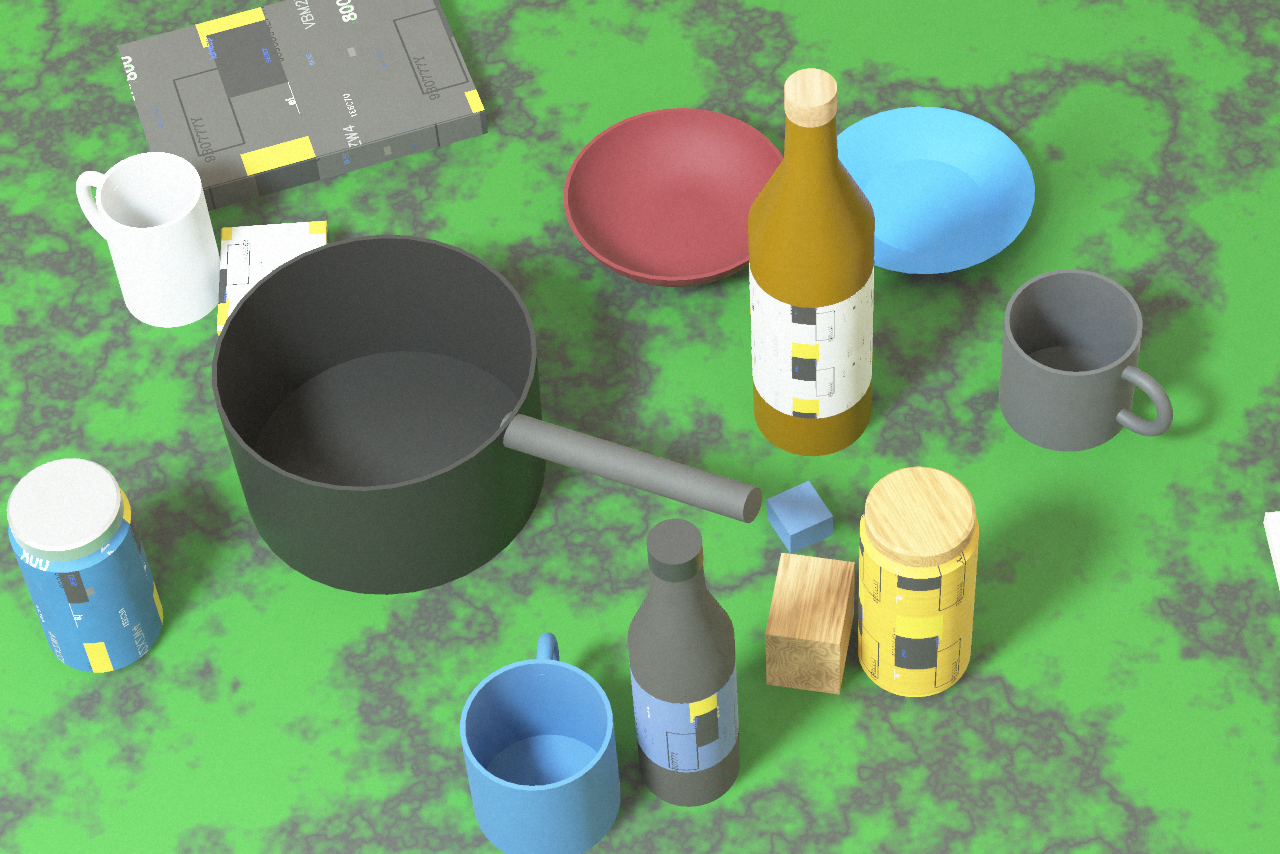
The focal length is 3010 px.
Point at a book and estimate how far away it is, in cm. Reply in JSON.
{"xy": [302, 92], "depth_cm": 211.3}
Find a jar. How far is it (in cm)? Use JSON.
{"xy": [84, 565], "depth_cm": 176.3}
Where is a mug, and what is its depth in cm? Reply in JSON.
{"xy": [1075, 341], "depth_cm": 196.2}
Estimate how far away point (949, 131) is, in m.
2.072
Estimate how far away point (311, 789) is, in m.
1.799
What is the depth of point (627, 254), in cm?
203.2
